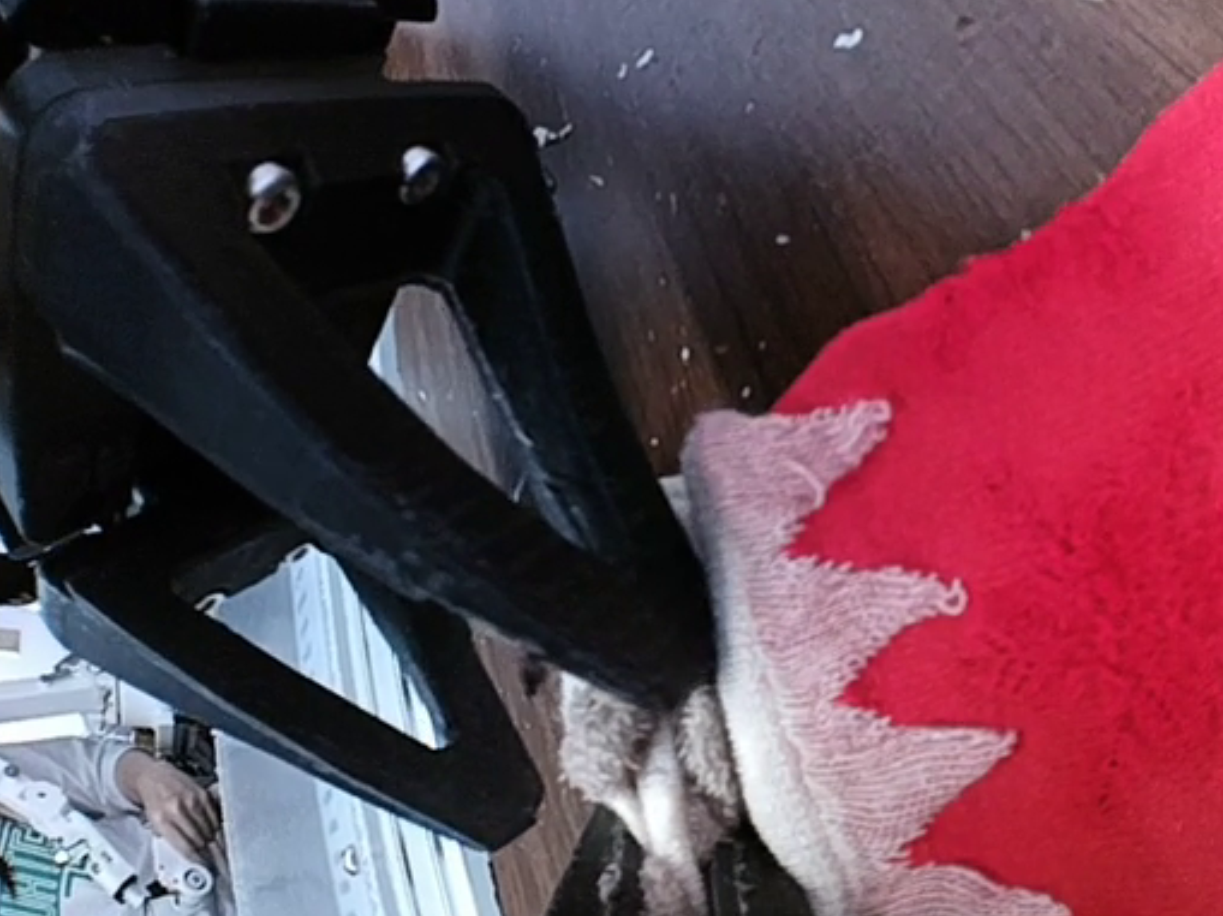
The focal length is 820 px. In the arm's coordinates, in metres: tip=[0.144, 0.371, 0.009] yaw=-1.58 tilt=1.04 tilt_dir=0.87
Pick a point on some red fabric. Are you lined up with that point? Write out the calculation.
Red fabric: pixel (1154, 445)
Where the gripper would land if lowered straight down: (714, 827)
Offset right in the image ≈ 0.060 m
Offset up in the image ≈ 0.043 m
Image right, in the arm's axes = (cos(yaw), sin(yaw)) = (cos(-1.58), sin(-1.58)) = (-0.009, -1.000)
Image up, in the arm's axes = (-sin(yaw), cos(yaw)) = (1.000, -0.009)
Move = offset right * image right + offset up * image up = 0.060 * (-0.009, -1.000) + 0.043 * (1.000, -0.009) = (0.042, -0.060) m
Goal = tip + move = (0.144, 0.371) + (0.042, -0.060) = (0.186, 0.311) m
Distance to move = sqrt(0.042^2 + (-0.060)^2) = 0.073 m
Lined up (within 0.02 m)? 0.073 >= 0.02, so no
